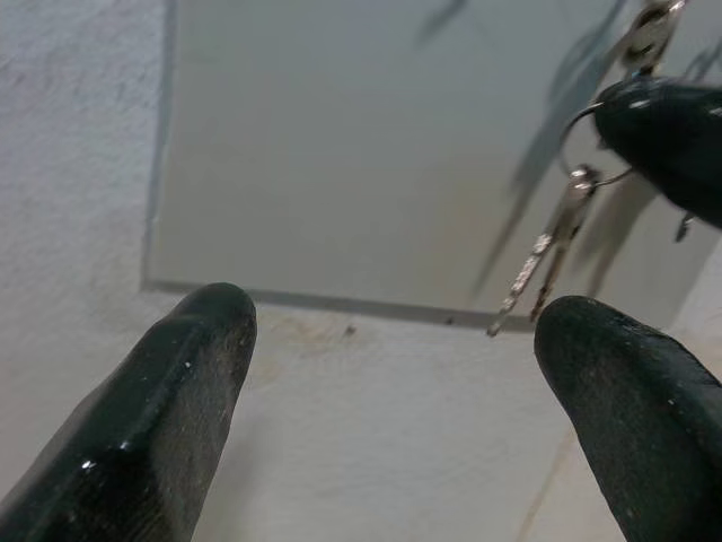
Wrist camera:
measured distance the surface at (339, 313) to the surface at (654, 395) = 15.6 centimeters.
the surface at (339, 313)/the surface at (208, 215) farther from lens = The surface at (339, 313).
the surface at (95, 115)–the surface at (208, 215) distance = 4.9 centimeters.
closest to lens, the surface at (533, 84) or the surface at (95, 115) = The surface at (95, 115).
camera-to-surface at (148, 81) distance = 15.6 centimeters.
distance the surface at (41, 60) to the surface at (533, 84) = 17.9 centimeters.
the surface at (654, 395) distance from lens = 6.7 centimeters.
